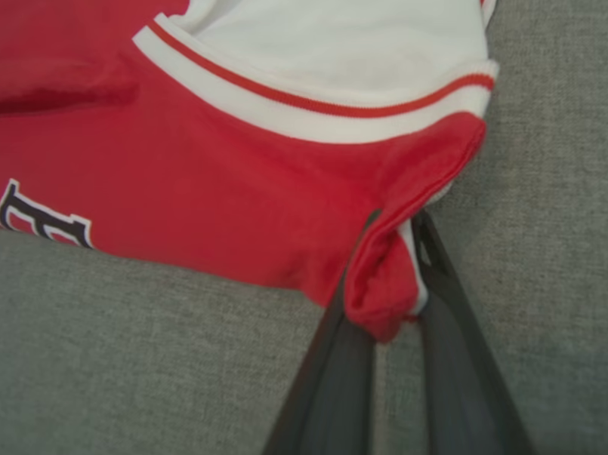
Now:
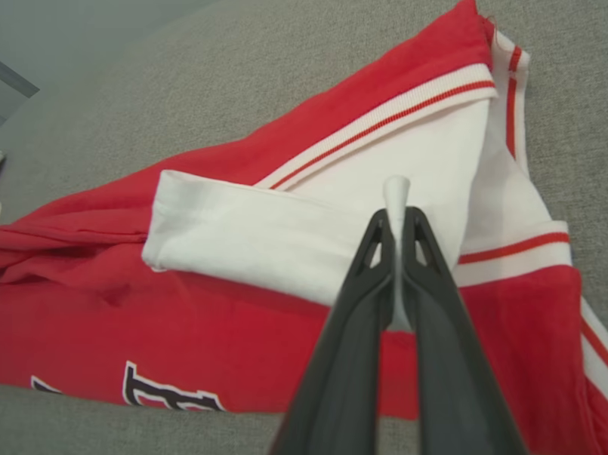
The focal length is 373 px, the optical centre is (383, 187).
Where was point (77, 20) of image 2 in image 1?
out of view
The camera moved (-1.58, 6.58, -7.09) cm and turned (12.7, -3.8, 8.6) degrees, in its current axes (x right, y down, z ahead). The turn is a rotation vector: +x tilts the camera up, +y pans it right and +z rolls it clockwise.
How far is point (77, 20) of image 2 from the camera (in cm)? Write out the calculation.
In image 1: out of view, so can't triangulate
Estimated depth ≈ 73.2 cm
